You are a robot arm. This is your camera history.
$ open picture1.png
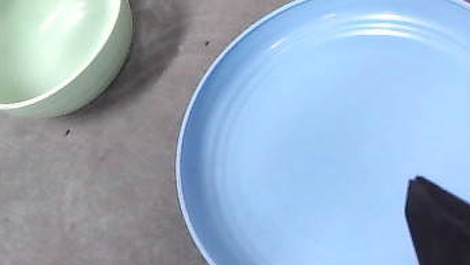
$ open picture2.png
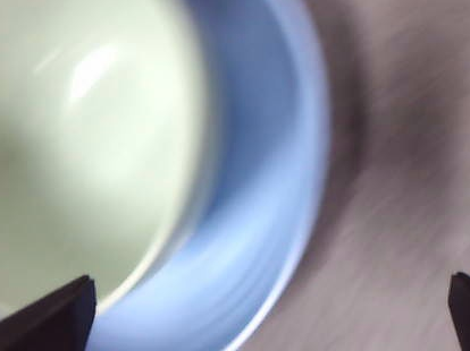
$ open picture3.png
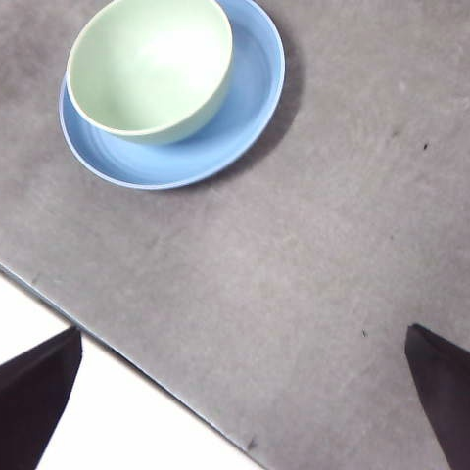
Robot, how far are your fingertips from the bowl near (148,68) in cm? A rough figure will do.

The distance separating the bowl near (148,68) from the fingertips is 34cm.

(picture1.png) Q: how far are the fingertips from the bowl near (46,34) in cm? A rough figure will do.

Distance from the fingertips to the bowl near (46,34): 41cm.

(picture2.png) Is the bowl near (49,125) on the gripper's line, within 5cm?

Nope.

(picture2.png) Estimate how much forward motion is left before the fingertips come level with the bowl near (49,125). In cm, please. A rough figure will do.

Along the gripper's pointing direction, the bowl near (49,125) lies ahead of the fingertips by 13cm.

